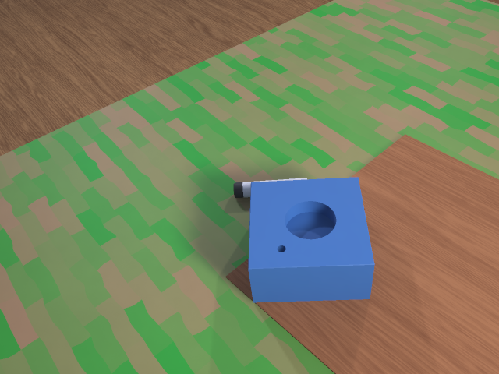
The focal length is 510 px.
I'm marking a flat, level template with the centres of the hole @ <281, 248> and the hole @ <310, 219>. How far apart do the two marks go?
38 mm
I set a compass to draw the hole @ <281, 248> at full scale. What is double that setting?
7 mm
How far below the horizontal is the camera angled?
44 deg
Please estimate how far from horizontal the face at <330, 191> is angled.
0 deg
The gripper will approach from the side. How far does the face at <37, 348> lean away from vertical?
90 deg
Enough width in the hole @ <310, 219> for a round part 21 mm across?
yes
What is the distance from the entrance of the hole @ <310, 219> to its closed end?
14 mm
